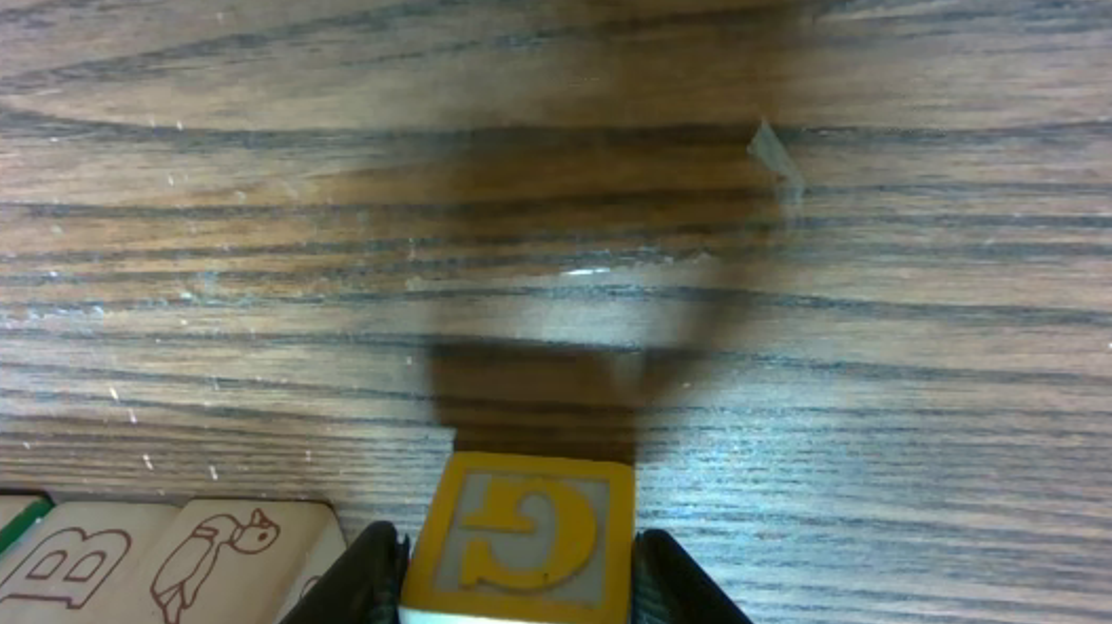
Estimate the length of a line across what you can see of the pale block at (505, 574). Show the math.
Physical size ≈ 2.8 cm
Edges: (410, 570), (629, 581)
Apparent size = √((629 − 410)² + (581 − 570)²) = 219 px
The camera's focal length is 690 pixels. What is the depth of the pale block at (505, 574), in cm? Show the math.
Depth = focal length × physical size ÷ apparent size = 690 × 2.8 ÷ 219 = 8.8 cm
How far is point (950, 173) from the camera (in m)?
0.08
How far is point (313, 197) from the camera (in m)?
0.09
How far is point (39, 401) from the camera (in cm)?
12.0
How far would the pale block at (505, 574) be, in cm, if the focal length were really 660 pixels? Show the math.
Depth = focal length × physical size ÷ apparent size = 660 × 2.8 ÷ 219 = 8.4 cm
